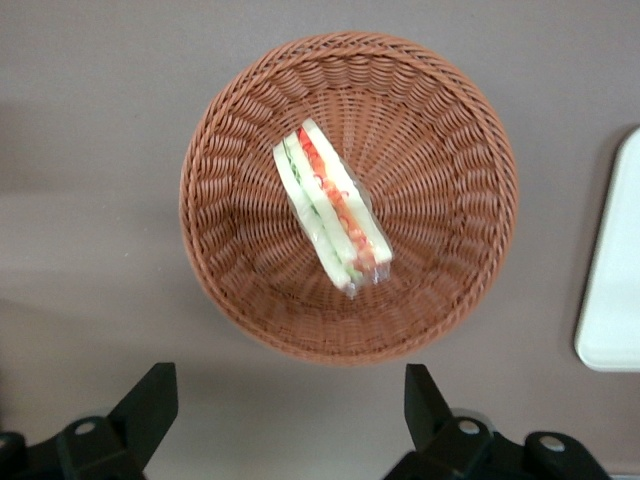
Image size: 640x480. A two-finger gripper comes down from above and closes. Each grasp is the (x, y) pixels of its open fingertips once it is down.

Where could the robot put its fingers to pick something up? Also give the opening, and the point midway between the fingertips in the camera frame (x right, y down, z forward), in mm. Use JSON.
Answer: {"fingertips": [[317, 264], [386, 205]], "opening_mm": 69, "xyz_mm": [21, -7, 292]}

